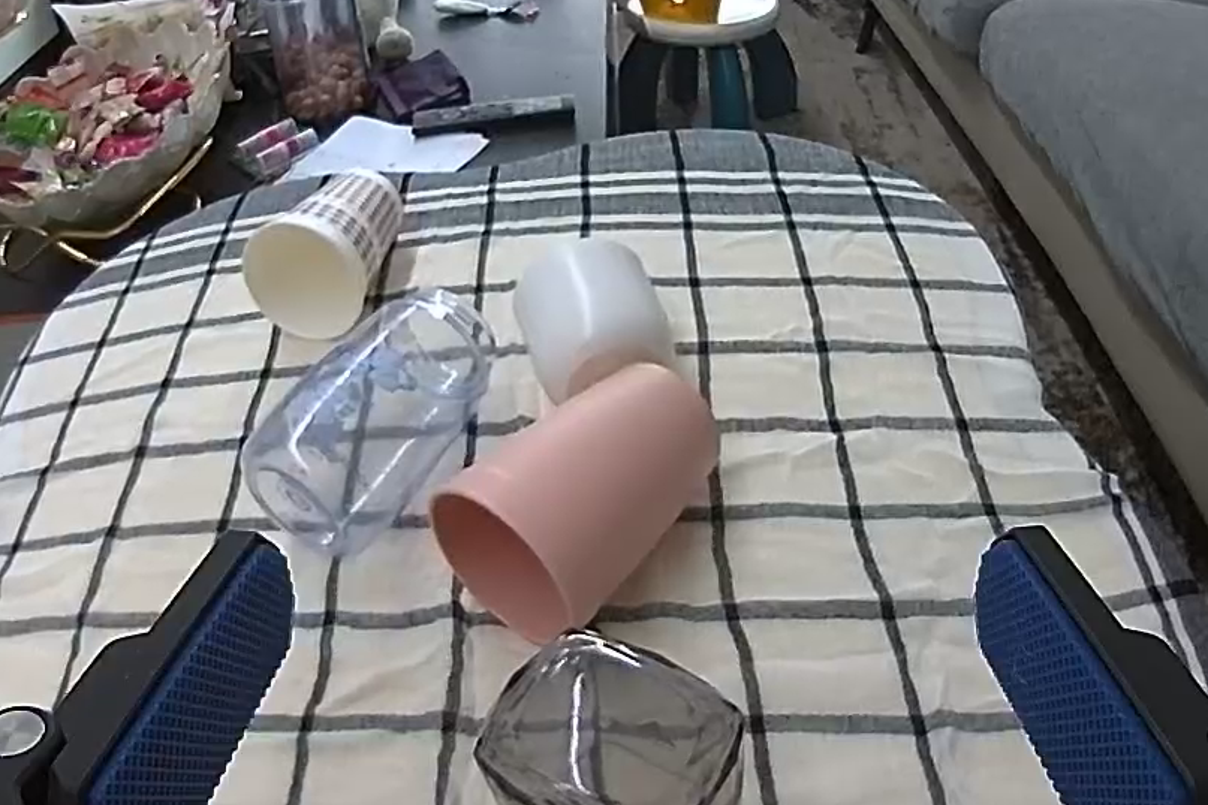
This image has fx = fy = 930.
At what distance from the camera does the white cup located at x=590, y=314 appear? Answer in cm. 40.8 centimetres or so.
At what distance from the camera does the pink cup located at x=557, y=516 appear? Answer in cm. 30.9 centimetres or so.
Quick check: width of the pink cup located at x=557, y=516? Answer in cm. The pink cup located at x=557, y=516: about 6.5 centimetres.
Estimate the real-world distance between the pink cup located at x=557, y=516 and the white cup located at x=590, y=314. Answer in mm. Estimated: 119 millimetres.
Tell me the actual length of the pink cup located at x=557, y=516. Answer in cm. Estimated 11.9 centimetres.
